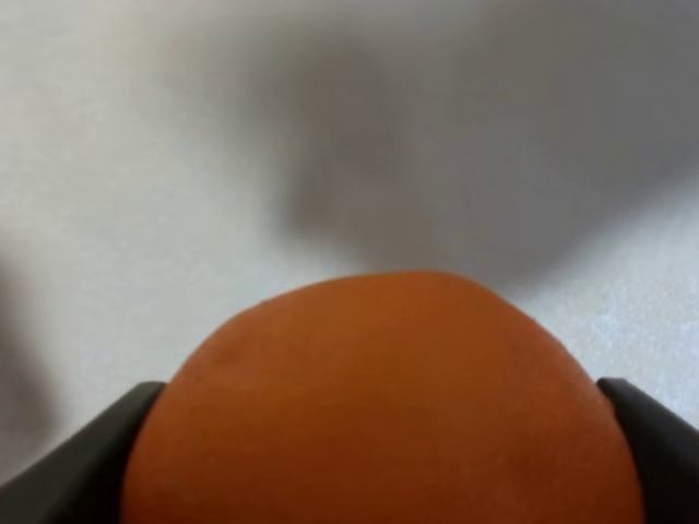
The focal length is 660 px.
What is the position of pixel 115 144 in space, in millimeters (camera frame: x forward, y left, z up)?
(153, 55, 28)

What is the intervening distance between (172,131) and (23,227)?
4.5 cm

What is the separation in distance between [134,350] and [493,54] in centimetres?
12.0

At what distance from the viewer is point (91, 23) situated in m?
0.140

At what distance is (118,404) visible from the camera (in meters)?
0.110

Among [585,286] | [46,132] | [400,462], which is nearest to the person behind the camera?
[400,462]

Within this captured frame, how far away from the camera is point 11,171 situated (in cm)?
15.5

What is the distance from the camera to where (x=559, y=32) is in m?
0.148

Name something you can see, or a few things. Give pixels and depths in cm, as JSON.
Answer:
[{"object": "fruit", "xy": [382, 404], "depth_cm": 8.5}]

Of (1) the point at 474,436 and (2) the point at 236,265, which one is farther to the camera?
(2) the point at 236,265

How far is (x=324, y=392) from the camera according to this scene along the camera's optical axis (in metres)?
0.087

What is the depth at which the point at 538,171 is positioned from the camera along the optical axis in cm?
16.4

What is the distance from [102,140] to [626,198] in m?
0.128

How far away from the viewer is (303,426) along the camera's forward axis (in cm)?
8.4

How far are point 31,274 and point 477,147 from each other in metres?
0.115

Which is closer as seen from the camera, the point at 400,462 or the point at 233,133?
the point at 400,462

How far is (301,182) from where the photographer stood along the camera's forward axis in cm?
16.1

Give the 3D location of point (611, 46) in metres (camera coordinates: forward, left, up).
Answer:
(0.150, -0.057, 0.049)
